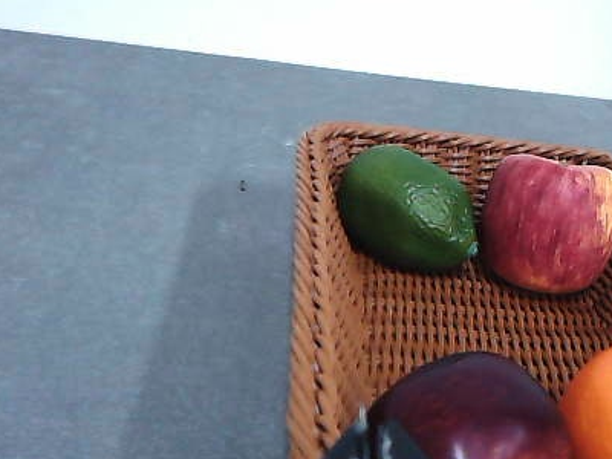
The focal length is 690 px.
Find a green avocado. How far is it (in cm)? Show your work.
Location: (406, 210)
Edges: (343, 176), (476, 251)
Size in the image = sqrt((476 - 343)^2 + (251 - 176)^2) = 153 px
True size ≈ 8.1 cm
Distance = focal length * true size / size in the image = 690 * 8.1 / 153 = 36.5 cm
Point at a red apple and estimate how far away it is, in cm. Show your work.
Location: (551, 216)
Edges: (540, 289), (560, 162)
Size in the image = sqrt((560 - 540)^2 + (289 - 162)^2) = 129 px
True size ≈ 6.4 cm
Distance = focal length * true size / size in the image = 690 * 6.4 / 129 = 34.2 cm
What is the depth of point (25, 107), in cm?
51.6
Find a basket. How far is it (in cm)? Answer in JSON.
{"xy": [371, 320], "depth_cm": 33.8}
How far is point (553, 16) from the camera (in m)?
0.707
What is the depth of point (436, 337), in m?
0.335
